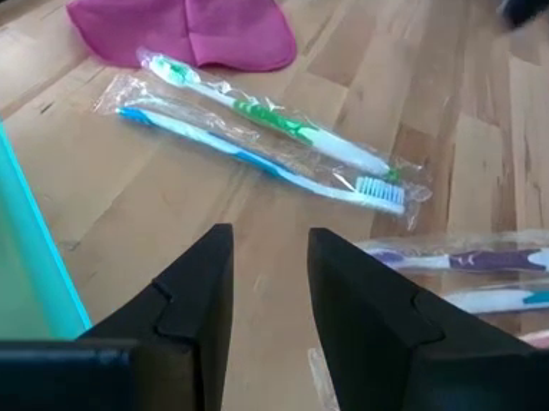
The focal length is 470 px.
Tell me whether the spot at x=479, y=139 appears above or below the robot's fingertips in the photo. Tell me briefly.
In the photo, the spot at x=479, y=139 is above the robot's fingertips.
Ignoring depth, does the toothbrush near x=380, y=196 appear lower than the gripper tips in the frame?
No.
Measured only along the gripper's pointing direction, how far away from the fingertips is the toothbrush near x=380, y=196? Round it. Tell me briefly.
Looking down the gripper's axis, the fingertips are behind the toothbrush near x=380, y=196 by 16 cm.
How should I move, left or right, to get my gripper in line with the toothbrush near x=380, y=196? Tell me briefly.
Horizontally, the toothbrush near x=380, y=196 is offset from the gripper to the right.
